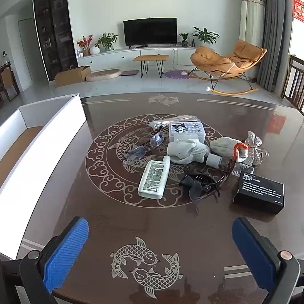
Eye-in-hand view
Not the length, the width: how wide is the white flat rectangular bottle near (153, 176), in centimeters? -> 5.3
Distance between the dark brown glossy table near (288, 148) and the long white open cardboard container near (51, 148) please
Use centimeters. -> 72.7
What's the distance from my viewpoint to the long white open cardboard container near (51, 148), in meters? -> 0.388
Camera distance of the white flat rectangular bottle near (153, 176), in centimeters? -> 35.6
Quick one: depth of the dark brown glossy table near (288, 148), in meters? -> 0.456
